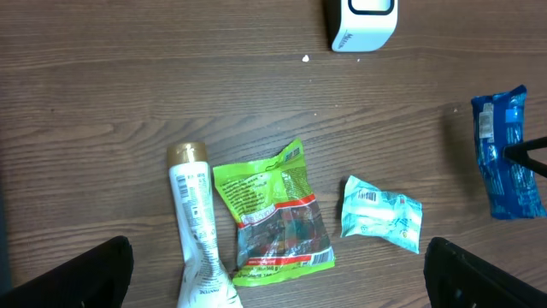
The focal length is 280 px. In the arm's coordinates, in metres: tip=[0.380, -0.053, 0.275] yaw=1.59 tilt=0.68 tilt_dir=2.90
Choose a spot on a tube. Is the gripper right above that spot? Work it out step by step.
Tube: at (208, 289)
Going straight down, the gripper lands at: (229, 220)
Gap right in the picture ~ -0.023 m
Gap up in the picture ~ -0.072 m
Picture right, in the arm's axes = (cos(yaw), sin(yaw)) = (cos(1.59), sin(1.59)) = (-0.019, 1.000)
Picture up, in the arm's axes = (-sin(yaw), cos(yaw)) = (-1.000, -0.019)
Move = gap right * picture right + gap up * picture up = -0.023 * (-0.019, 1.000) + (-0.072) * (-1.000, -0.019) = (0.072, -0.022) m
Goal = tip + move = (0.380, -0.053) + (0.072, -0.022) = (0.452, -0.075) m
Length of the move = sqrt(0.072**2 + (-0.022)**2) = 0.075 m
Lined up (within 0.02 m)? 0.075 >= 0.02, so no
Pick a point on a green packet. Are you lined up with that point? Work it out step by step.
Green packet: at (285, 251)
Going straight down, the gripper lands at: (229, 220)
Gap right in the picture ~ 0.068 m
Gap up in the picture ~ -0.037 m
Picture right, in the arm's axes = (cos(yaw), sin(yaw)) = (cos(1.59), sin(1.59)) = (-0.019, 1.000)
Picture up, in the arm's axes = (-sin(yaw), cos(yaw)) = (-1.000, -0.019)
Move = gap right * picture right + gap up * picture up = 0.068 * (-0.019, 1.000) + (-0.037) * (-1.000, -0.019) = (0.036, 0.069) m
Goal = tip + move = (0.380, -0.053) + (0.036, 0.069) = (0.416, 0.016) m
Length of the move = sqrt(0.036**2 + 0.069**2) = 0.078 m
Lined up (within 0.02 m)? 0.078 >= 0.02, so no
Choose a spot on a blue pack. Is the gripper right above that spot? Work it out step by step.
Blue pack: at (498, 109)
Going straight down, the gripper lands at: (229, 220)
Gap right in the picture ~ 0.333 m
Gap up in the picture ~ 0.142 m
Picture right, in the arm's axes = (cos(yaw), sin(yaw)) = (cos(1.59), sin(1.59)) = (-0.019, 1.000)
Picture up, in the arm's axes = (-sin(yaw), cos(yaw)) = (-1.000, -0.019)
Move = gap right * picture right + gap up * picture up = 0.333 * (-0.019, 1.000) + 0.142 * (-1.000, -0.019) = (-0.148, 0.330) m
Goal = tip + move = (0.380, -0.053) + (-0.148, 0.330) = (0.232, 0.277) m
Length of the move = sqrt((-0.148)**2 + 0.330**2) = 0.362 m
Lined up (within 0.02 m)? 0.362 >= 0.02, so no
